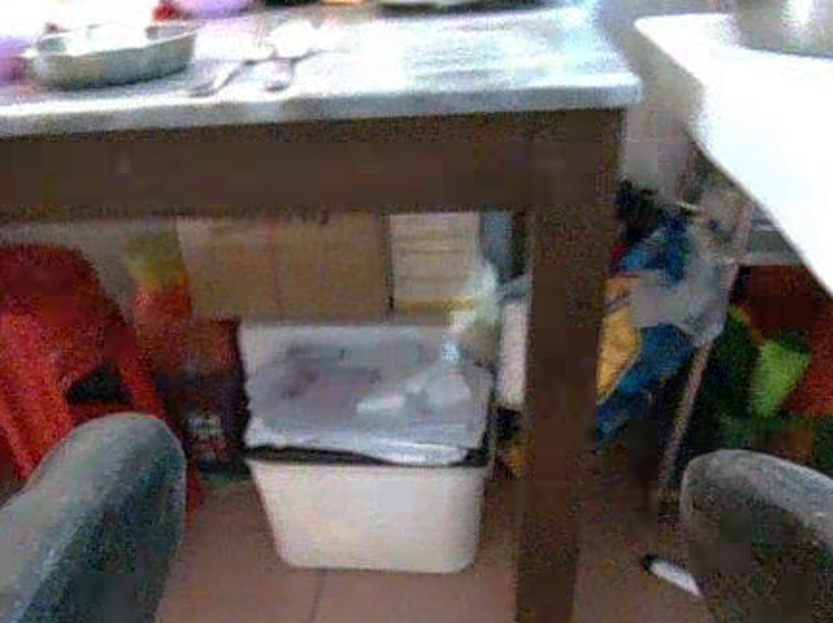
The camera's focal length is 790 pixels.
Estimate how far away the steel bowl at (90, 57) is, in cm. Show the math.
Actual span ≈ 12.9 cm
Opposite edges: (28, 64), (192, 46)
Span in pixels = √((192 − 28)² + (64 − 46)²) = 165 px
Distance = focal length × actual span / span in pixels = 790 × 12.9 / 165 = 61.8 cm
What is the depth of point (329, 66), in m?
0.617
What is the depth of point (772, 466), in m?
0.090
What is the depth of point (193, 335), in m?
1.236
